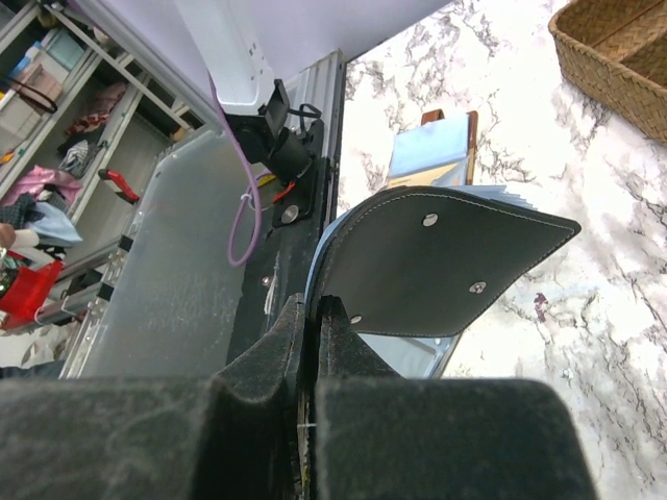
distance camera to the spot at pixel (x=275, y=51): 77.0 cm
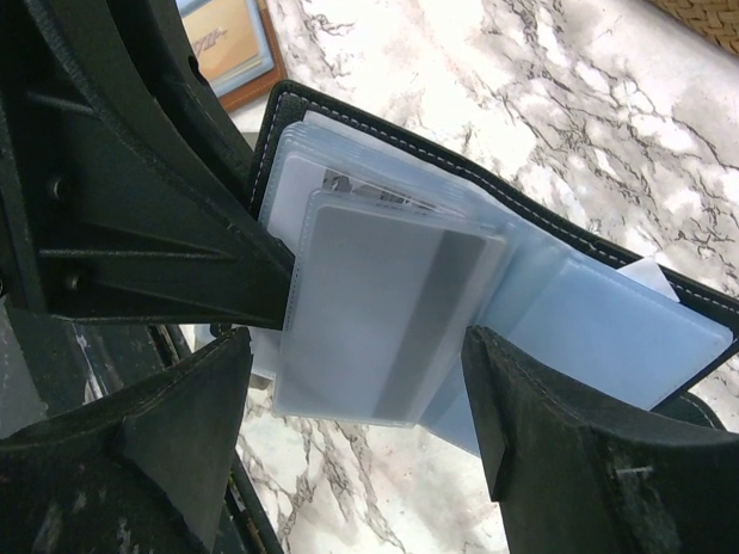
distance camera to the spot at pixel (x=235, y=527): 33.3 cm
